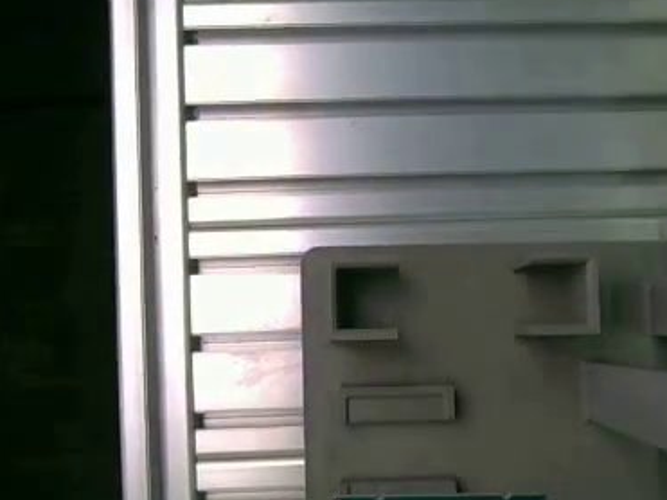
the grey moulded tray at 453,342 observed depth = 357 mm
the spot at pixel 35,117 camera distance = 1253 mm
farther target (the spot at pixel 259,265, the spot at pixel 94,430) = The spot at pixel 94,430
the spot at pixel 204,389 depth estimate = 369 mm
the spot at pixel 169,482 depth from viewpoint = 363 mm
the spot at pixel 142,364 range from camera = 369 mm
